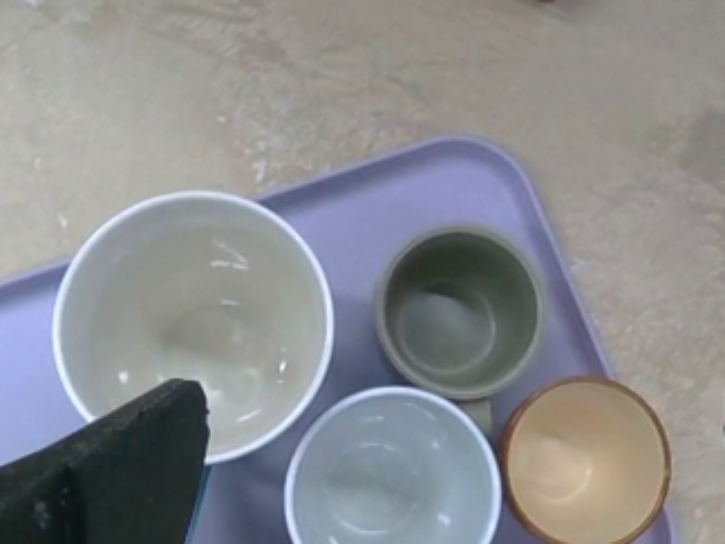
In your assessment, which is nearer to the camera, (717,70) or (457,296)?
(457,296)

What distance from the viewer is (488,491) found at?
0.284 m

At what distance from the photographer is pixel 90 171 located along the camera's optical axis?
389 millimetres

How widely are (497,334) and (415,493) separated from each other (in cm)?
7.5

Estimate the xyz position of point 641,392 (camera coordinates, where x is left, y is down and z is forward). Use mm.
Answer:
(-125, 54, 381)

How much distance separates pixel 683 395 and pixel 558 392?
9.5cm

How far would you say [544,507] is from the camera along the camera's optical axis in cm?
32.0

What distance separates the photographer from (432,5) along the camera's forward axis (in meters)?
0.417

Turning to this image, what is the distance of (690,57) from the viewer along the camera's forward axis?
1.381 ft

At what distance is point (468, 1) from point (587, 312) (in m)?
0.160

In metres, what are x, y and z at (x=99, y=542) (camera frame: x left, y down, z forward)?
(0.032, 0.033, 0.111)

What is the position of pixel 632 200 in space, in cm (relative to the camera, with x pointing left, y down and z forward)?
(-12.6, -3.4, 40.1)

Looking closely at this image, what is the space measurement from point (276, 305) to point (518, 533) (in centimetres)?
14.3

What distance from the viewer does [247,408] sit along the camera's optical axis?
359 mm

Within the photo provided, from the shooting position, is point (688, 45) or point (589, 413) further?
point (688, 45)

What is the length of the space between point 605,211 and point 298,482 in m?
0.201

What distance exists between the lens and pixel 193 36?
0.406m

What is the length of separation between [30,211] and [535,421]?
8.86 inches

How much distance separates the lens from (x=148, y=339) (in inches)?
12.60

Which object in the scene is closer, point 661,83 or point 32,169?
point 32,169

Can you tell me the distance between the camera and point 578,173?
15.85 inches

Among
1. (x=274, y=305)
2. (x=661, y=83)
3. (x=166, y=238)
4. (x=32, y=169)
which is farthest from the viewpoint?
(x=661, y=83)

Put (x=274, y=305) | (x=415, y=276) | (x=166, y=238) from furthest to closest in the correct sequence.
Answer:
1. (x=415, y=276)
2. (x=274, y=305)
3. (x=166, y=238)
